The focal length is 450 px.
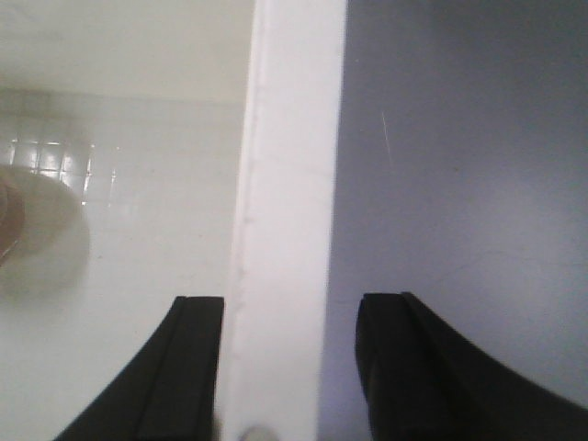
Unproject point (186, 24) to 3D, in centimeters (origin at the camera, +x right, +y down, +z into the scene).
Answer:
(-5.3, -9.0, 22.6)

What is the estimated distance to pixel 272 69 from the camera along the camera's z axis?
9.0 cm

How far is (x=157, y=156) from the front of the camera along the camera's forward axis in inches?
12.24

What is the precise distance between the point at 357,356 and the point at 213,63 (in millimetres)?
198

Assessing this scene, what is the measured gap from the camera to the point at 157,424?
0.071 metres

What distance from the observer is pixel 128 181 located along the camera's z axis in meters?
0.312

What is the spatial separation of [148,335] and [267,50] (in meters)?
0.258

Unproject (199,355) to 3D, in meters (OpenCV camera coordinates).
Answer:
(-0.019, 0.030, 0.091)

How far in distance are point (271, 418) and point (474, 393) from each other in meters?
0.033

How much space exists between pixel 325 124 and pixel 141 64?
21.9cm

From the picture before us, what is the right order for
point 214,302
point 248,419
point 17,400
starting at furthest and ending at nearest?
point 17,400 > point 214,302 > point 248,419

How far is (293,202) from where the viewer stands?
86 millimetres

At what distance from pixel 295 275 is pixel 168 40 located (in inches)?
7.97

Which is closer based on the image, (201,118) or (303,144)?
(303,144)

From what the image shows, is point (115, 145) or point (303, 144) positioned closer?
point (303, 144)

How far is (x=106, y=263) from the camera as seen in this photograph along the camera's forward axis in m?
0.305

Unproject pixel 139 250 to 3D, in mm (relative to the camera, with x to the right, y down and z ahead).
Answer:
(-103, 30, 304)

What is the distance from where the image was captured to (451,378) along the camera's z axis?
81mm

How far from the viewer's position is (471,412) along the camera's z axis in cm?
7.1

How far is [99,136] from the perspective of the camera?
315mm

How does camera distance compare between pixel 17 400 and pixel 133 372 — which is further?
pixel 17 400

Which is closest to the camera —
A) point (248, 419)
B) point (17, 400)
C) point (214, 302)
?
point (248, 419)
